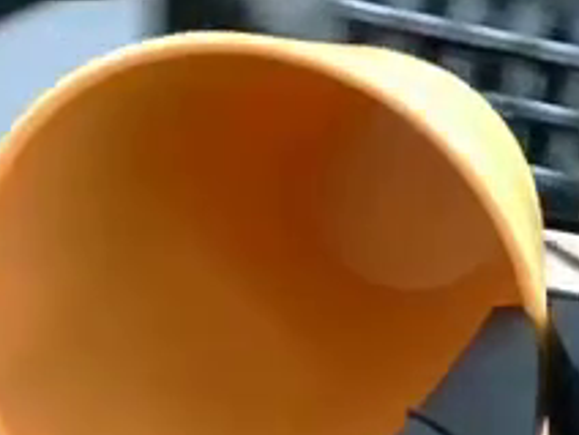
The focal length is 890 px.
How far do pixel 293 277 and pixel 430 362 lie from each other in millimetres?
33

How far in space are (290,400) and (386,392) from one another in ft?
0.058

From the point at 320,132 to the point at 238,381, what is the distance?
5.1cm

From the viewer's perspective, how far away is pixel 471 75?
2171 millimetres

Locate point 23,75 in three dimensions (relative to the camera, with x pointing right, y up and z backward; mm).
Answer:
(-763, 420, -2762)

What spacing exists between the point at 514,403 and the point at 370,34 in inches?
85.07

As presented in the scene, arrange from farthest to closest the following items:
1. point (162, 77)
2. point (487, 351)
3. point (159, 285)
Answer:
point (159, 285) > point (162, 77) > point (487, 351)

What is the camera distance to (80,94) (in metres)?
0.122

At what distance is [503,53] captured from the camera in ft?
6.949

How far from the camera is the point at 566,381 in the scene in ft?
0.278

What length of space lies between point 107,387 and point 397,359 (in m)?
0.055

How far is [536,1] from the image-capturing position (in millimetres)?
2039

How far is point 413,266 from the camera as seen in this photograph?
0.613 feet

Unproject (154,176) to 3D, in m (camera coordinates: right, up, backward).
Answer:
(-0.021, 0.007, -0.150)

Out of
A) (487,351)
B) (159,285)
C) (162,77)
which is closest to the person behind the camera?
(487,351)

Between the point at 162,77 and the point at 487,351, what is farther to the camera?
the point at 162,77

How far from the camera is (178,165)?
0.153m

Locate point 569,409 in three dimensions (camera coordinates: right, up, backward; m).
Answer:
(0.028, -0.019, -0.085)

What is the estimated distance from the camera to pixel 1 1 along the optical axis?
2.273ft

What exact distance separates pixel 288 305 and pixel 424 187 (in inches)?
1.43

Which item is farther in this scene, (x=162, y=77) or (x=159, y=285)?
(x=159, y=285)

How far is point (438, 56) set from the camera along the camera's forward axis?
2.165 metres
